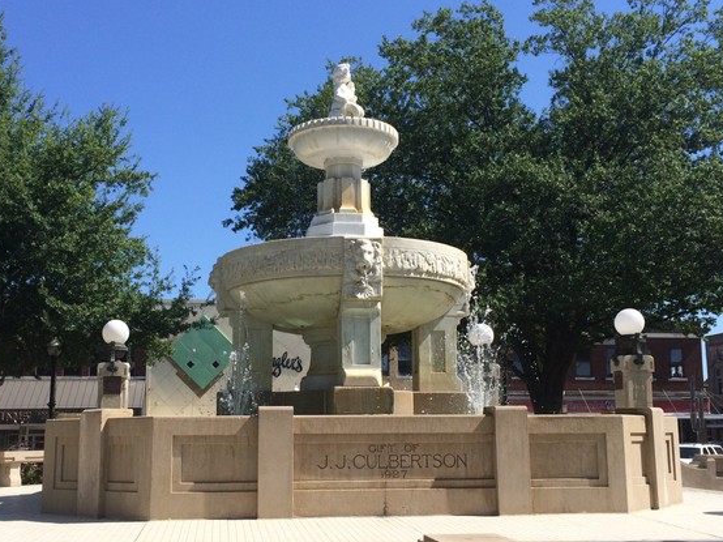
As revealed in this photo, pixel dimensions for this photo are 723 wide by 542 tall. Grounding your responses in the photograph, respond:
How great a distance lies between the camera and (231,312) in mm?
14057

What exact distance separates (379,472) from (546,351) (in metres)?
22.2

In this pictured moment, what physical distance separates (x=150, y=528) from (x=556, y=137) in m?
25.0

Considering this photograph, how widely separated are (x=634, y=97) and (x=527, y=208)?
225 inches

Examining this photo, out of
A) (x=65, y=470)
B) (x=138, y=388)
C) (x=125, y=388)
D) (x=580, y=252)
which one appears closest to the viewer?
(x=65, y=470)

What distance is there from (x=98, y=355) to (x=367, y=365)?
17.2 metres

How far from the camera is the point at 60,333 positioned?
26.7 meters

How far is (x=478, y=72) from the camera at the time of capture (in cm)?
3145

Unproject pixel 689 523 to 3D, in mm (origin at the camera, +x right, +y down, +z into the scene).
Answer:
(3812, 2928, 9918)

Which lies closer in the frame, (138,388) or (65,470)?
(65,470)

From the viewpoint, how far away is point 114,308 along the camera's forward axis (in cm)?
2696

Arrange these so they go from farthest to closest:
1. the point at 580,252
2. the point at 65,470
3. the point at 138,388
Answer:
the point at 138,388 > the point at 580,252 > the point at 65,470

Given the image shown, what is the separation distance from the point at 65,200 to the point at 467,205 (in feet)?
43.2

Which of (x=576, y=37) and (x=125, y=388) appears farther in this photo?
(x=576, y=37)

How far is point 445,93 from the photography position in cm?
3155

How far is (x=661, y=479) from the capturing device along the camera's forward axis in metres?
11.8

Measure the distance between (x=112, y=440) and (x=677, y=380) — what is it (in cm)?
5957

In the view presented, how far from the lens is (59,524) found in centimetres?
987

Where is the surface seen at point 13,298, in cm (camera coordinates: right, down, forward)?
(-1107, 87, 2693)

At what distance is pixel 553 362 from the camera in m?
31.3

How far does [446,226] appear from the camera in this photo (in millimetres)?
29237

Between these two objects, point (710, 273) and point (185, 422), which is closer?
point (185, 422)

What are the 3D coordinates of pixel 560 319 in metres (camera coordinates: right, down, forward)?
(6.90, 1.68, 29.80)
